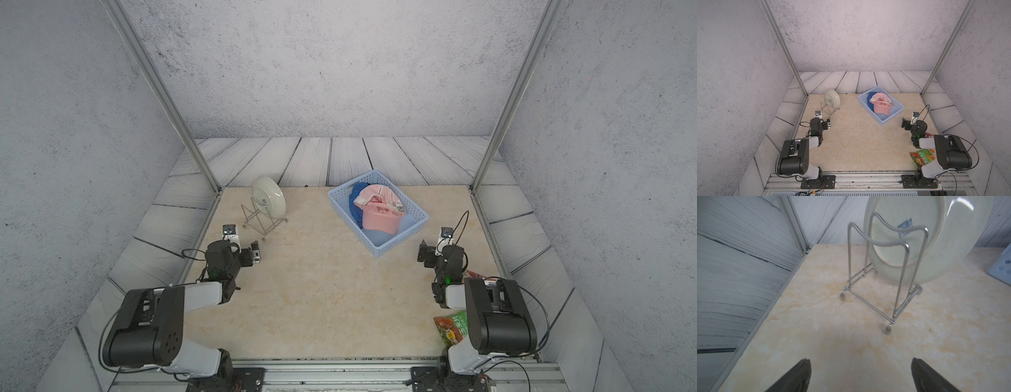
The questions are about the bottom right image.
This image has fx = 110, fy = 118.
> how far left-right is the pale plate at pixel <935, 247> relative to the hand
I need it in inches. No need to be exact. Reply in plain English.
Centering the tool tip on the pale plate at pixel <935, 247> calls for a sideways translation of 4 in right.
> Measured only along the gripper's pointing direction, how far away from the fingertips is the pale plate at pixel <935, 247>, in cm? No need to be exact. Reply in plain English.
Counting only the direction the gripper points, the pale plate at pixel <935, 247> is ahead of the jaw tips by 9 cm.
